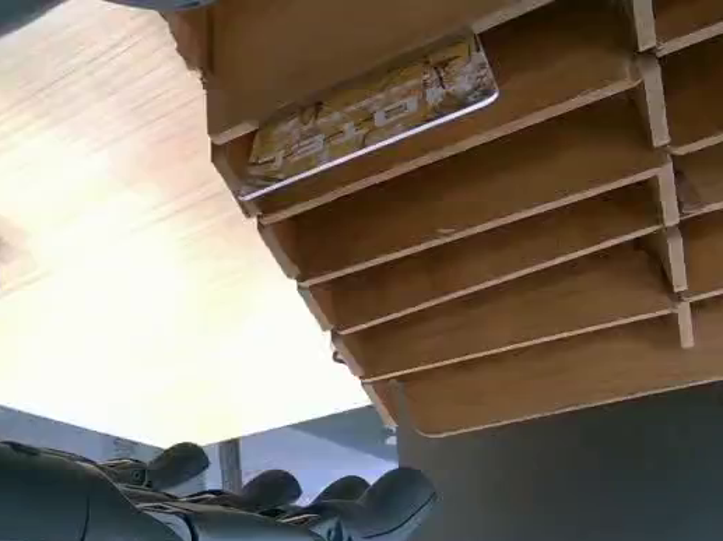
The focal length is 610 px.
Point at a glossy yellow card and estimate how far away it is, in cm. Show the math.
Position in the image: (368, 111)
Edges: (244, 169), (489, 63)
Size in pixels = √((489 − 244)² + (169 − 63)²) = 267 px
Real size ≈ 5.2 cm
Distance from the camera = focal length × real size / size in pixels = 610 × 5.2 / 267 = 11.9 cm
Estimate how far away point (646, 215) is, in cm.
15.9
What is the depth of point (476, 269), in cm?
17.8
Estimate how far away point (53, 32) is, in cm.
20.5
